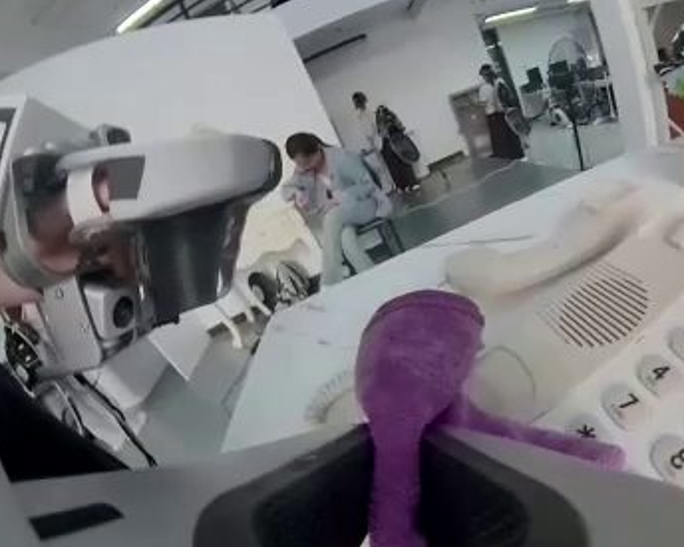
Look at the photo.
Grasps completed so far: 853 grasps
Need the farther of the purple cloth at pixel (x=416, y=366) and point (x=394, y=269) from the camera.
Answer: In this photo, of the purple cloth at pixel (x=416, y=366) and point (x=394, y=269), the more distant one is point (x=394, y=269).
Point (x=299, y=351) — depth? No need to be exact.
Answer: From the lens, point (x=299, y=351) is about 328 millimeters away.
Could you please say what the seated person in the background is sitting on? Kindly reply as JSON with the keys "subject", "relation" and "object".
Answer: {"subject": "person", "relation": "on", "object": "chair"}
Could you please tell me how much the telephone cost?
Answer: The photo can't show its price.
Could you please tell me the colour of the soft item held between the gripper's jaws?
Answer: Purple
As seen in the photo, which lies farther from the camera: point (x=631, y=68) or point (x=583, y=20)?
Answer: Ranking point (x=631, y=68) and point (x=583, y=20) by depth, the farther comes out as point (x=583, y=20).
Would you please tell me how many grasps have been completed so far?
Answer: 853 grasps
